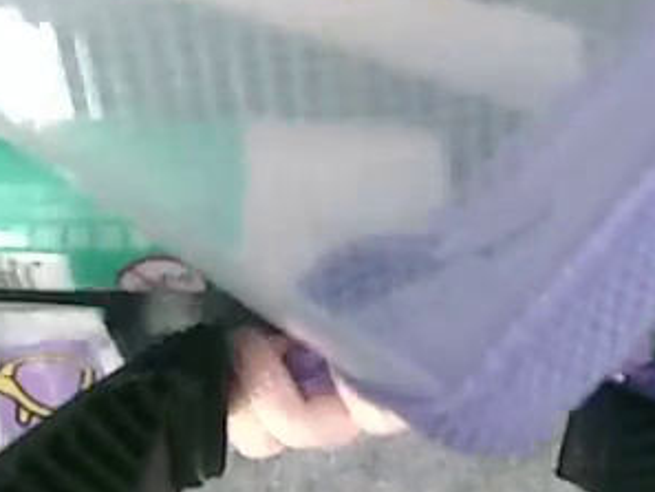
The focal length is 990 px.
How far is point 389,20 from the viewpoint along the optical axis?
0.11 metres

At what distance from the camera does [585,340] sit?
0.313 ft

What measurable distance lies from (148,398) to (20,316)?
2.1cm

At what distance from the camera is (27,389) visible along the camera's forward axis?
0.13 meters

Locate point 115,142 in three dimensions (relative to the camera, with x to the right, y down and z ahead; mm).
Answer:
(-22, -11, 101)

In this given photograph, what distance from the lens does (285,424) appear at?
0.12 m

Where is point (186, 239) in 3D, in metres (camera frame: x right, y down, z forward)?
(-0.015, -0.001, 0.103)

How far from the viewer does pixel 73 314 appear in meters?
0.12

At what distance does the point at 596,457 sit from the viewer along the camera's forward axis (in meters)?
0.11

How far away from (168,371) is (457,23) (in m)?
0.05

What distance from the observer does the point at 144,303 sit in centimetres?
12.7

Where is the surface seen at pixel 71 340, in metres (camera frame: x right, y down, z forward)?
(-0.032, 0.012, 0.125)

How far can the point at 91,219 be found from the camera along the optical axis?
0.339ft

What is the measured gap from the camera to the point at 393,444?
5.51 inches
